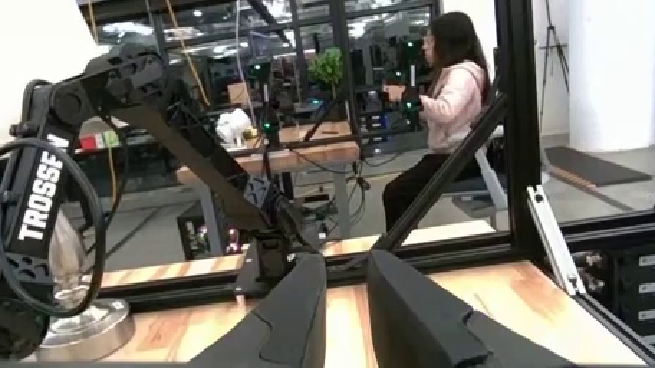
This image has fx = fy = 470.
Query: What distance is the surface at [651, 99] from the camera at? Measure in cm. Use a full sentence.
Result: From where the picture was taken, the surface at [651, 99] is about 383.7 centimetres away.
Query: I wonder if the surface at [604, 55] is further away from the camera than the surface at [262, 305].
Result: Yes.
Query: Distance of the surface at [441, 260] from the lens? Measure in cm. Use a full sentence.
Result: The depth of the surface at [441, 260] is 67.4 centimetres.
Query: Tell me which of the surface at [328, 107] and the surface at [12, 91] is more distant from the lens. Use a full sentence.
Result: Between the surface at [328, 107] and the surface at [12, 91], the one lying at greater depth is the surface at [328, 107].
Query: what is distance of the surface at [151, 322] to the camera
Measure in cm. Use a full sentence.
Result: Seen from the camera, the surface at [151, 322] lies at a depth of 64.0 centimetres.
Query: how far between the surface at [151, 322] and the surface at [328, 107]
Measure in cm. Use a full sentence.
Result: The 3D distance between the surface at [151, 322] and the surface at [328, 107] comes to 199.8 centimetres.
